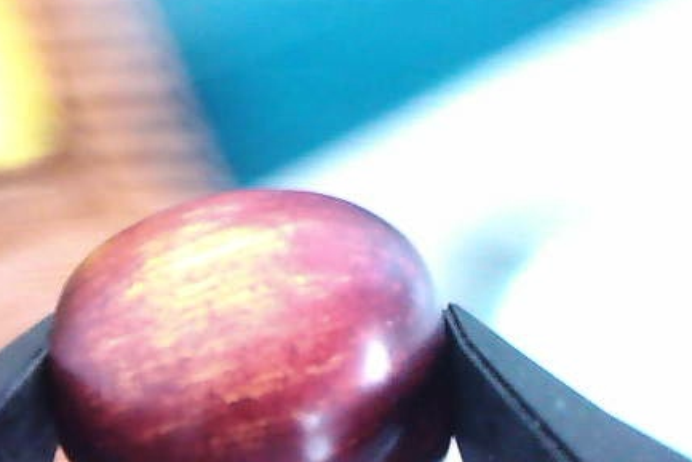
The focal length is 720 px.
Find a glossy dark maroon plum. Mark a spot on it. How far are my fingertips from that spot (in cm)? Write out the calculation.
Where the fingertips would meet: at (264, 330), depth ≈ 12.3 cm
Glossy dark maroon plum: at (248, 339), depth ≈ 9.5 cm
Ahead = object depth - fingertip depth = 9.5 - 12.3 = -2.8 cm
Right of the fingertips ≈ -0.2 cm
Down from the fingertips ≈ -0.5 cm
Distance = √(ahead² + right² + down²) = √((-2.8)² + (-0.2)² + (-0.5)²) = 2.9 cm
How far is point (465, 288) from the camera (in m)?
0.317
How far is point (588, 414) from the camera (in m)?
0.086
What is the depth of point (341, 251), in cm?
10.7
